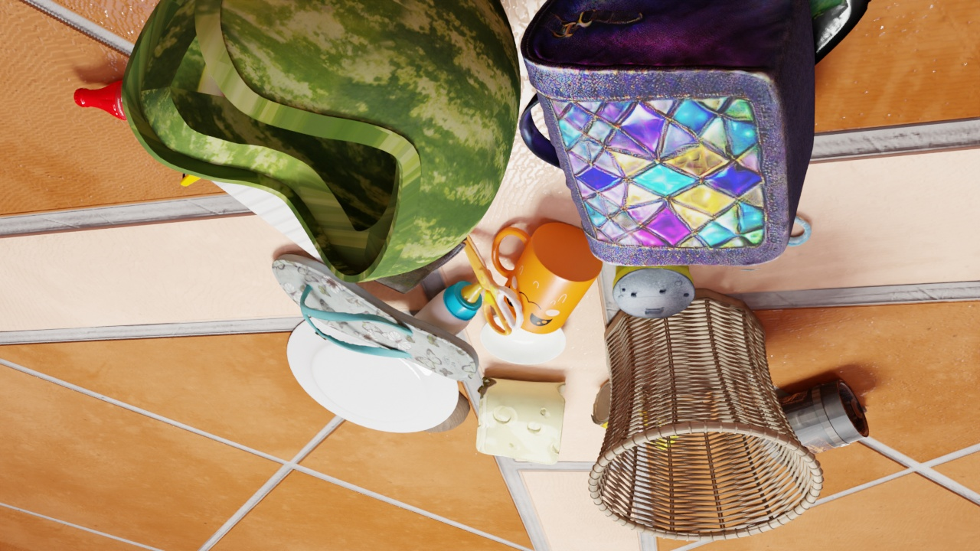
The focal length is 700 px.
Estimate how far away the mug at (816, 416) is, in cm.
89.6
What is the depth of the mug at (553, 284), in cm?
74.1
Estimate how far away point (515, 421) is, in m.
0.91
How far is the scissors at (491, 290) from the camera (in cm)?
74.2
